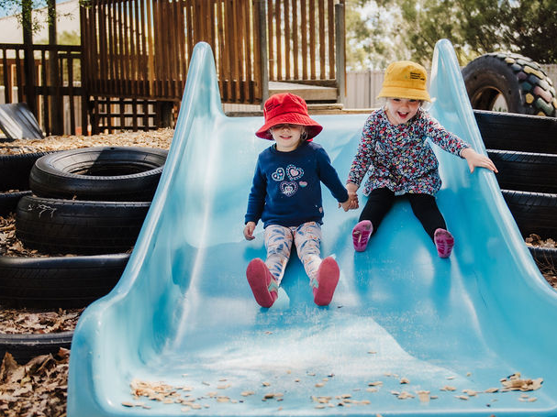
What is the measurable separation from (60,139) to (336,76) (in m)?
3.46

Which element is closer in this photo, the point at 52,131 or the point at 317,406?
the point at 317,406

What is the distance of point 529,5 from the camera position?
21679mm

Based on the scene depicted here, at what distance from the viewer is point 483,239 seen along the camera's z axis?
409cm

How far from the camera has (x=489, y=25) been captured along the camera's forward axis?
74.8 ft

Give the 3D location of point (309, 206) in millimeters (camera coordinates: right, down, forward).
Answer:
(176, -10, 4294)

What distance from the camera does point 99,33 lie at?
13202mm

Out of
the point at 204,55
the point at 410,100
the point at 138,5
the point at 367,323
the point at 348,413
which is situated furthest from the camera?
the point at 138,5

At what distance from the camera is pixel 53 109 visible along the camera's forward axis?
13.8 meters

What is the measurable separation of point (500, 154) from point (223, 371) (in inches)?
118

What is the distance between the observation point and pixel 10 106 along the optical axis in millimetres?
11583

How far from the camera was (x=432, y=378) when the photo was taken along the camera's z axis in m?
3.13

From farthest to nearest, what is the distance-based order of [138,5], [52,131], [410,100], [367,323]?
[52,131], [138,5], [410,100], [367,323]

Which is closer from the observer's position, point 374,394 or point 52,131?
point 374,394

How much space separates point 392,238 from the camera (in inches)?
171

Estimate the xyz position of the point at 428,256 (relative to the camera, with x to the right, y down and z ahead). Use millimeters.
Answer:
(823, 261, 4162)

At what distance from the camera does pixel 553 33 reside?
70.1ft

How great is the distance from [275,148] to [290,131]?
0.15 meters

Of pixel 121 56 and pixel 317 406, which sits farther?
pixel 121 56

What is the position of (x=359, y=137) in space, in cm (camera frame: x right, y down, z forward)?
(59, -52, 557)

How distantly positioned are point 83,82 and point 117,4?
6.99ft

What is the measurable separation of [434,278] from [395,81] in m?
1.28

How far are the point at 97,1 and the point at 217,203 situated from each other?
30.3 ft
